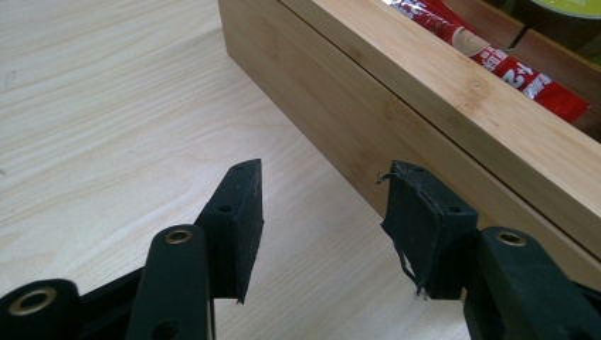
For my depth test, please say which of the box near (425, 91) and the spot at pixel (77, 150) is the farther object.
the spot at pixel (77, 150)
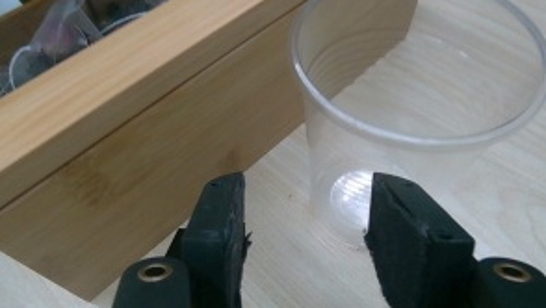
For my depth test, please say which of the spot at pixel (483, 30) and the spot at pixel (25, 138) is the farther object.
the spot at pixel (483, 30)
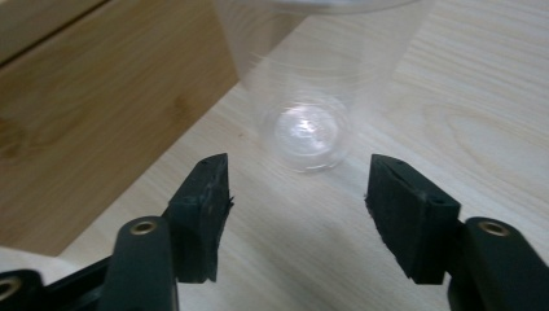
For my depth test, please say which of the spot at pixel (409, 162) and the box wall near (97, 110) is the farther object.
the spot at pixel (409, 162)
